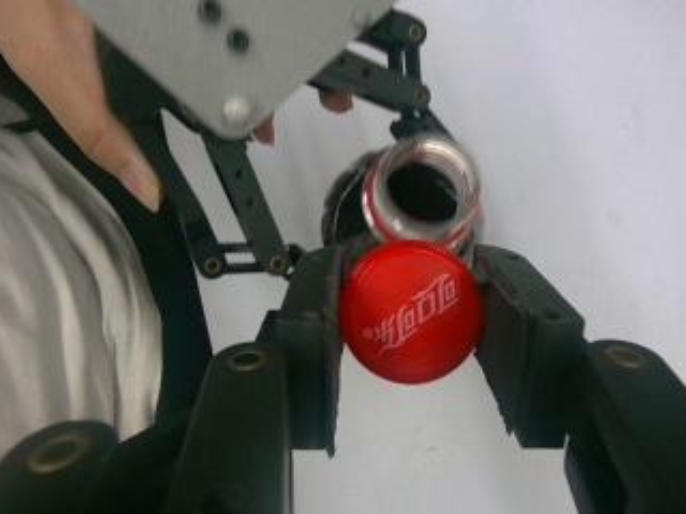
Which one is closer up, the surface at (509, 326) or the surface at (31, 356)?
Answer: Going with the surface at (509, 326).
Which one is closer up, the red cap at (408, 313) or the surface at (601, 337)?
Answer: Going with the red cap at (408, 313).
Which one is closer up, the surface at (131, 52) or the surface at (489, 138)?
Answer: Going with the surface at (131, 52).
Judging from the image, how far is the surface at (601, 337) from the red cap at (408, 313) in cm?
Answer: roughly 25.2 cm
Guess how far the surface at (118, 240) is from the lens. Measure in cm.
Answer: 34.4 cm from the camera.
